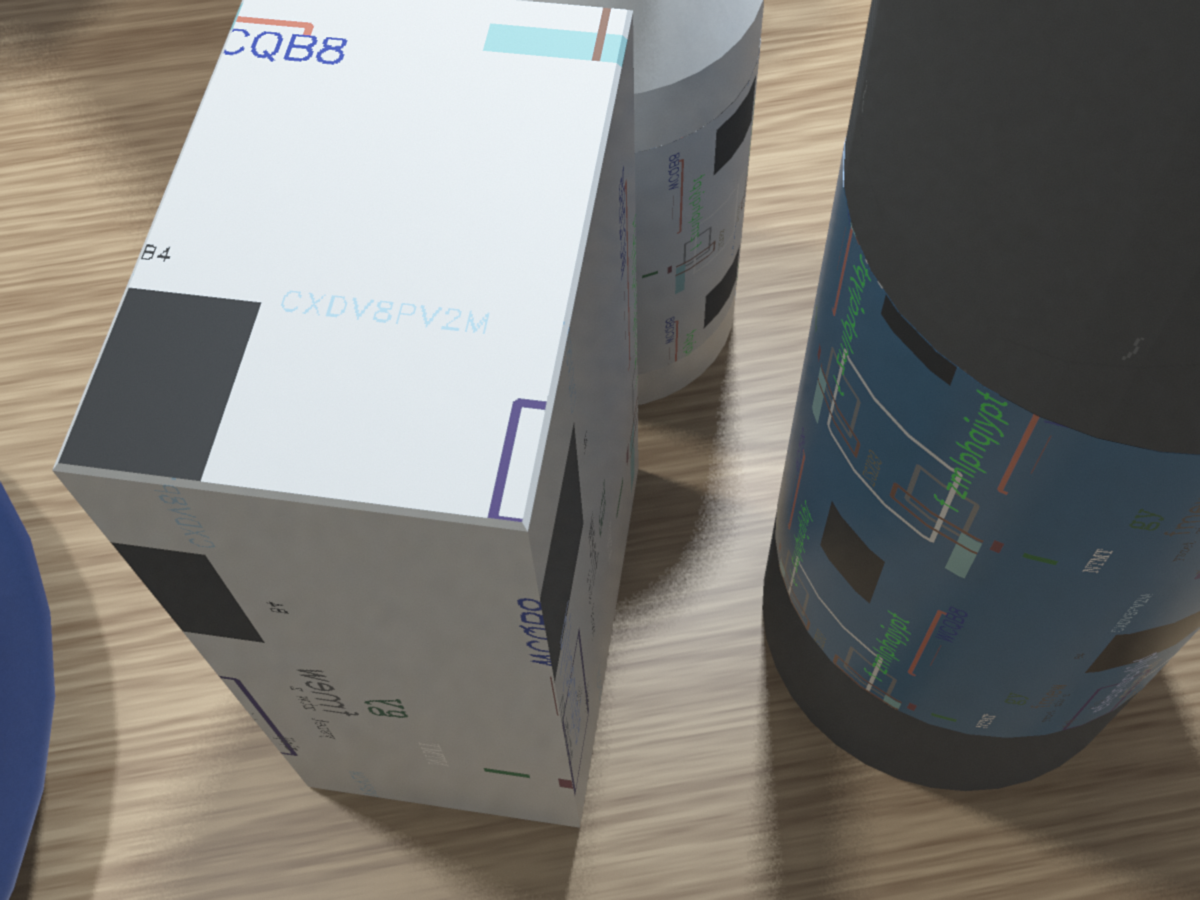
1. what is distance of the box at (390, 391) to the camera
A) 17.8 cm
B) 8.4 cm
A
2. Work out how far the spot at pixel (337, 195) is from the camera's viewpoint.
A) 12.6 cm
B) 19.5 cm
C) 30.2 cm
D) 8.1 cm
B
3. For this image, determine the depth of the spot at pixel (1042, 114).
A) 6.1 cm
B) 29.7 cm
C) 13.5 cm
C
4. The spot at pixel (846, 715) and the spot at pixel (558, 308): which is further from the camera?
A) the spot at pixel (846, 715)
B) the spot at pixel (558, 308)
A
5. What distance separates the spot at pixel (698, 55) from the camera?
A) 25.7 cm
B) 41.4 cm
A
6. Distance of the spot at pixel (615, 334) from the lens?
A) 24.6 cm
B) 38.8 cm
A
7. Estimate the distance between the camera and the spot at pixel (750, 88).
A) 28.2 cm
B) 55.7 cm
A
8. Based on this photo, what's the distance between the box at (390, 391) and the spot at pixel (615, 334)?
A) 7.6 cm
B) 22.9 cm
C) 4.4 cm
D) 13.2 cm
A
